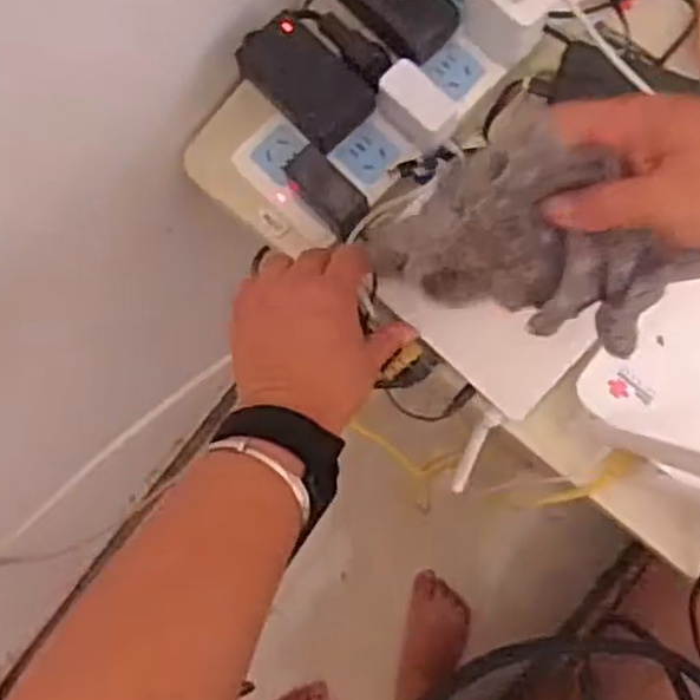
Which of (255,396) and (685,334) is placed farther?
(685,334)

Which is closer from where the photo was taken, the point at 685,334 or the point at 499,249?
the point at 499,249

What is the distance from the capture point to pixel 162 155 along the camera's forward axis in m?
0.651

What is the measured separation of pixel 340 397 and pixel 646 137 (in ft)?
0.663

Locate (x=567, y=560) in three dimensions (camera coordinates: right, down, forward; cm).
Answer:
(38.9, 37.4, 147.9)

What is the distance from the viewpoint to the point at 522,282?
406mm

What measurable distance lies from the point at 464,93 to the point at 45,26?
0.295 m

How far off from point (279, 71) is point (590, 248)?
255 millimetres

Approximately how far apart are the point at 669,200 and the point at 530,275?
0.091m

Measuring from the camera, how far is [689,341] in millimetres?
536

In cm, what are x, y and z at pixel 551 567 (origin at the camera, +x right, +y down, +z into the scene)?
(36.1, 38.7, 147.9)

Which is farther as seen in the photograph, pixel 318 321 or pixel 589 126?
pixel 318 321

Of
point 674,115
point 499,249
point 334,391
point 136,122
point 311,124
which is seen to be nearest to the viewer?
point 674,115

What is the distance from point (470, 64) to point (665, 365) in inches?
9.54

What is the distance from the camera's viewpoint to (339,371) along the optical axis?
0.446m

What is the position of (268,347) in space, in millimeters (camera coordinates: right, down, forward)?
(-46, -2, 462)

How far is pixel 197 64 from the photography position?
2.152ft

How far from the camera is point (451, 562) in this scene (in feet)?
4.929

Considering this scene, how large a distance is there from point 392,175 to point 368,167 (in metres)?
0.021

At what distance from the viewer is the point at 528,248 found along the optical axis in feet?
1.283

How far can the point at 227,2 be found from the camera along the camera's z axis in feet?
2.148

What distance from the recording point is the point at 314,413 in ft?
1.412

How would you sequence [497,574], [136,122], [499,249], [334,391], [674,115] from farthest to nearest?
[497,574] → [136,122] → [334,391] → [499,249] → [674,115]
